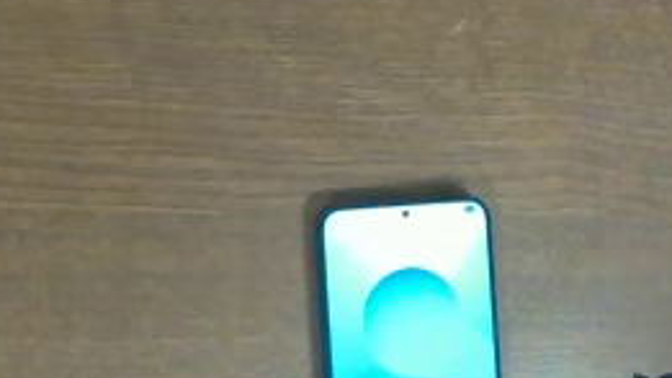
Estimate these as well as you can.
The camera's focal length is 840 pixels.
camera to pixel [482, 137] distance pls
(in inches) Number only.
15.0
Quick sanity check: pixel [122, 363] more than 6 inches out from the camera?
yes
How much distance separates the camera from pixel [251, 137]? (in inches) Number only.
13.8
What is the depth value of pixel [91, 374]? (in inches) Number only.
13.2
Give the 3D distance separating pixel [91, 374] and pixel [251, 137]. (in inches) Number only.
4.6
What's the distance to pixel [263, 124] from the camera position? (in inches) Number only.
13.9
distance from camera to pixel [503, 106]? (in inches) Number only.
15.1
